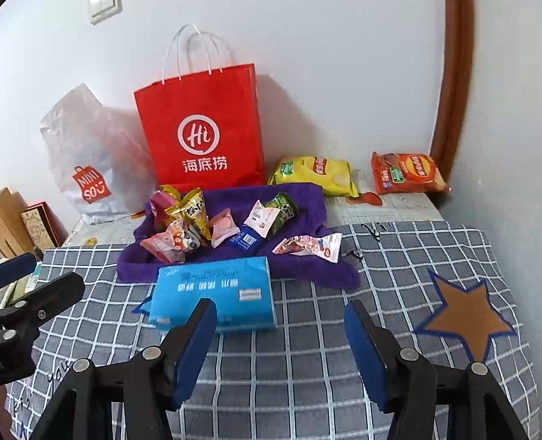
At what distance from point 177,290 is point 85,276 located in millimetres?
268

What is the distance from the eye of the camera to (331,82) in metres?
0.500

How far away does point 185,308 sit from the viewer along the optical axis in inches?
10.96

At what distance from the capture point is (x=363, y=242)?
1.345 ft

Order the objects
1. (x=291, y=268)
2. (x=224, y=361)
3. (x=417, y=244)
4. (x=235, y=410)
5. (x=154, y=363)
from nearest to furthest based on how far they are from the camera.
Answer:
(x=154, y=363), (x=235, y=410), (x=224, y=361), (x=291, y=268), (x=417, y=244)

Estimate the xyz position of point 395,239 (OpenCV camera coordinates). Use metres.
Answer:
(0.219, 0.031, 0.412)

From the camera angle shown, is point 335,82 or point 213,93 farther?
point 335,82

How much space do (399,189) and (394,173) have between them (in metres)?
0.037

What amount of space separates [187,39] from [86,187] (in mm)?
393

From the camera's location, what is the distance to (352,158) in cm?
61.4

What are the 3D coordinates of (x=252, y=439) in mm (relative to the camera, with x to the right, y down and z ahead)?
(-22, 231, 195)

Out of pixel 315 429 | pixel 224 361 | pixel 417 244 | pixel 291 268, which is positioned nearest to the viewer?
pixel 315 429

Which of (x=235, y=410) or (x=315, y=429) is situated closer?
(x=315, y=429)

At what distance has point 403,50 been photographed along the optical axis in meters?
0.434

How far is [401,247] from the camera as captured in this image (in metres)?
0.398

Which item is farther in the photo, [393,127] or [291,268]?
[393,127]

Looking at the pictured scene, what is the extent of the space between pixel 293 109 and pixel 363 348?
0.548 metres

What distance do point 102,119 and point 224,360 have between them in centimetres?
49.6

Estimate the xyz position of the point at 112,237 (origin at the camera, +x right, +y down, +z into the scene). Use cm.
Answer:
(-34.9, 3.3, 48.2)

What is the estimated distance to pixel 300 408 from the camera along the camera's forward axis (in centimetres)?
21.9

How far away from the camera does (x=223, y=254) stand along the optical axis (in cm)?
41.4

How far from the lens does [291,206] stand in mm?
450

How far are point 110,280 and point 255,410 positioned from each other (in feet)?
1.086
